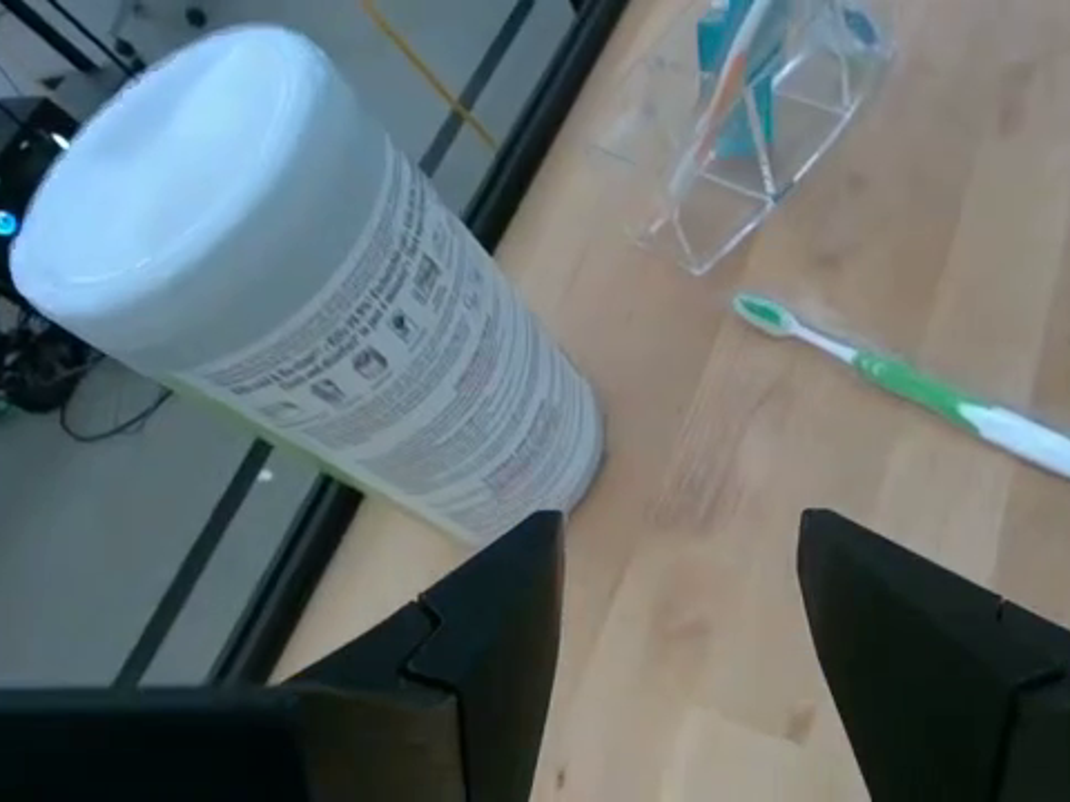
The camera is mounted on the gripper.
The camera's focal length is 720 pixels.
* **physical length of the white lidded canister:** 22 centimeters
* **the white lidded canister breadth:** 9 centimeters
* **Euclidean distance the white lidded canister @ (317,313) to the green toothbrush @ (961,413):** 25 centimeters
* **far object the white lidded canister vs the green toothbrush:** the green toothbrush
